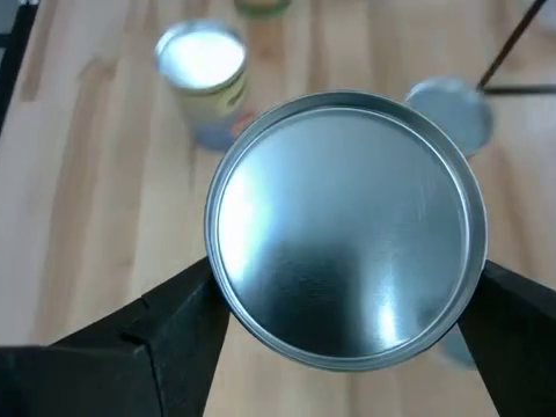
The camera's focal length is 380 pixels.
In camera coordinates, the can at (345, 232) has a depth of 3.5 inches.
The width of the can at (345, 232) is 2.6 inches.
